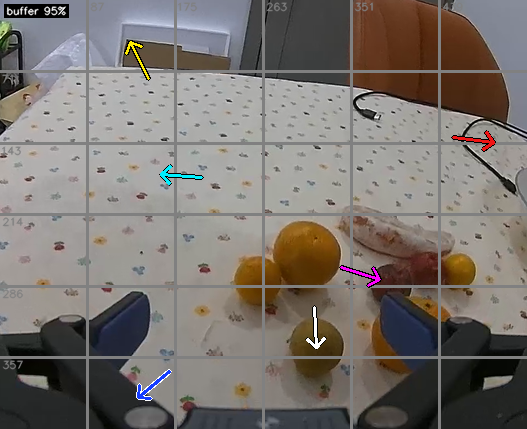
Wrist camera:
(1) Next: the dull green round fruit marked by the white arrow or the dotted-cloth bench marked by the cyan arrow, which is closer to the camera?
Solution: Of the dull green round fruit marked by the white arrow and the dotted-cloth bench marked by the cyan arrow, nearest the camera position is the dull green round fruit.
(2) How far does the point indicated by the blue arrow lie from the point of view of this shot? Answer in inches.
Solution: The distance between the camera and the point indicated by the blue arrow comes out to 2.6 in.
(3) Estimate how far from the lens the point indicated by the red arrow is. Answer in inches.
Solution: The camera depth at the point indicated by the red arrow is 20.8 in.
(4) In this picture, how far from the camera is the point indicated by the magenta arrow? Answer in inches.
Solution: The camera sees the point indicated by the magenta arrow at a depth of 9.3 in.
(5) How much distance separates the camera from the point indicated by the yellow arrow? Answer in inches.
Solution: The picture puts the point indicated by the yellow arrow at a depth of 59.8 in.
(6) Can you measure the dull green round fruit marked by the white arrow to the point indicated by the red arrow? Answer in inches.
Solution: The distance separating the dull green round fruit marked by the white arrow and the point indicated by the red arrow is roughly 19.4 in.
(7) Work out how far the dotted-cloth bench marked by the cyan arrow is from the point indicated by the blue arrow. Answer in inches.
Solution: Measured in 3D, the distance from the dotted-cloth bench marked by the cyan arrow to the point indicated by the blue arrow is 10.2 in.
